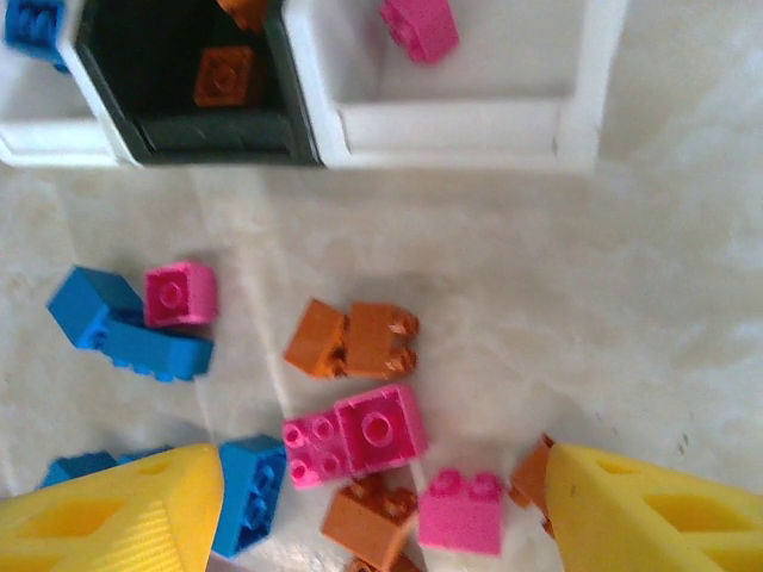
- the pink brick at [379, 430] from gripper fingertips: 4 in
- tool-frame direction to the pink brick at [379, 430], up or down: down
